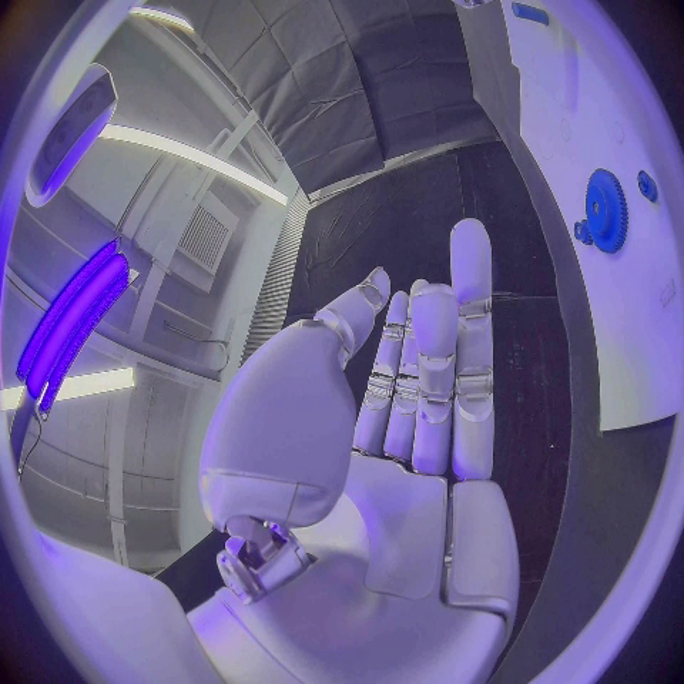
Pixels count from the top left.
Relative to the camera, is point <426, 191> nearer than point <237, 238>?
yes
I'm trying to tell which is farther from the camera, point <495, 218> or point <311, 232>.
That's point <311, 232>.
Which one's nearer, point <355, 217> or point <194, 441>?
Looks like point <355, 217>.
what depth is point <180, 328> at
(Unit: m)
About 1.43 m.
